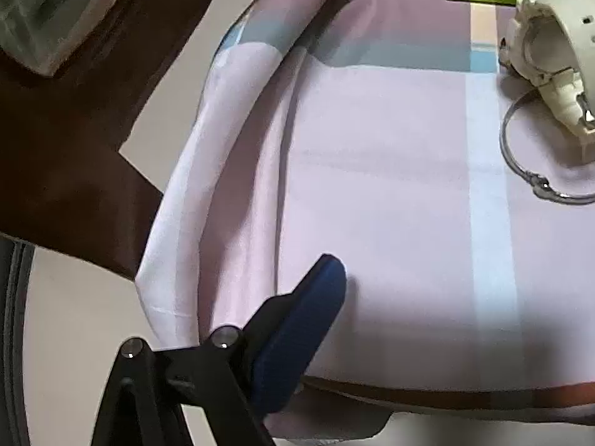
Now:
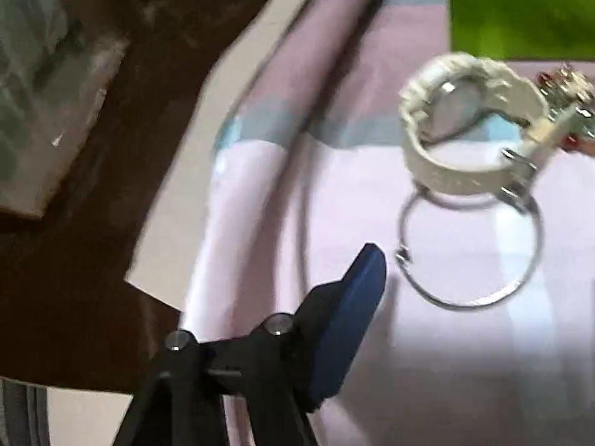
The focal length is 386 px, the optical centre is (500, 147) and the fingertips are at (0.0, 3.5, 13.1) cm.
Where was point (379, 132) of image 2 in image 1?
[372, 54]
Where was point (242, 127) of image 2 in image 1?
[244, 33]
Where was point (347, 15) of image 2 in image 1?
out of view
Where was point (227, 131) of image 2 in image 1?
[231, 35]
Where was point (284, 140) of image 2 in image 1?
[282, 46]
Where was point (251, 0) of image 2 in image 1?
out of view
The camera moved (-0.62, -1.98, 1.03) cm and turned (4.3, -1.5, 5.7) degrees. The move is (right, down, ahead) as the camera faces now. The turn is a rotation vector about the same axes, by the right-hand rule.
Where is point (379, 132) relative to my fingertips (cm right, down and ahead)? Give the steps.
Same point in image 1: (372, 54)
Lens distortion: too large to triangulate
Estimated depth ≈ 18.0 cm
Right of the camera ≈ -5.8 cm
Down from the camera ≈ -0.7 cm
Offset = (right, down, depth) - fingertips = (-5.8, -0.7, 18.0) - (0.0, 3.5, 13.1) = (-5.8, -4.2, 4.9) cm
Between the fingers? no
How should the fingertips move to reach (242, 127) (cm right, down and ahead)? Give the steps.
Same point in image 1: (244, 33)
Lens distortion: too large to triangulate
Estimated depth ≈ 12.6 cm
Right of the camera ≈ -10.1 cm
Down from the camera ≈ -0.8 cm
Offset = (right, down, depth) - fingertips = (-10.1, -0.8, 12.6) - (0.0, 3.5, 13.1) = (-10.1, -4.3, -0.5) cm
Between the fingers? no
